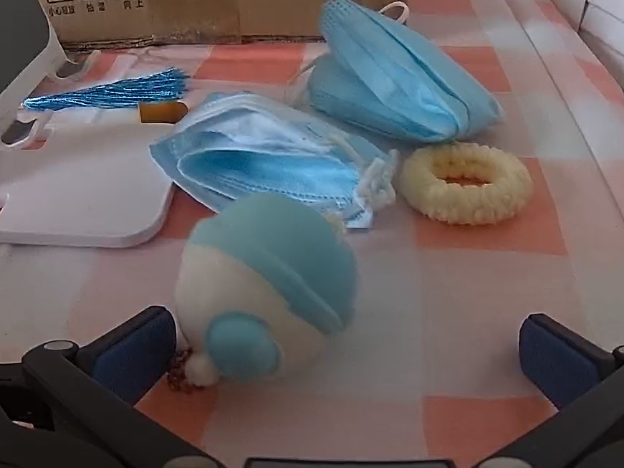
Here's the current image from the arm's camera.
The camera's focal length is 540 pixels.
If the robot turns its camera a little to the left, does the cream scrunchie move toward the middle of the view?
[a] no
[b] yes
a

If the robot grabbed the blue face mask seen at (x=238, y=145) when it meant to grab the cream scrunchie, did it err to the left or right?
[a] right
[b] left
b

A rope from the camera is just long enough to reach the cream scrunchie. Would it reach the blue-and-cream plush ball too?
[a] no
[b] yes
b

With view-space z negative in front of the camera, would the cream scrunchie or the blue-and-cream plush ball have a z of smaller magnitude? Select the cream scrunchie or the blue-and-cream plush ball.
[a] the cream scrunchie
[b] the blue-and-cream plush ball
b

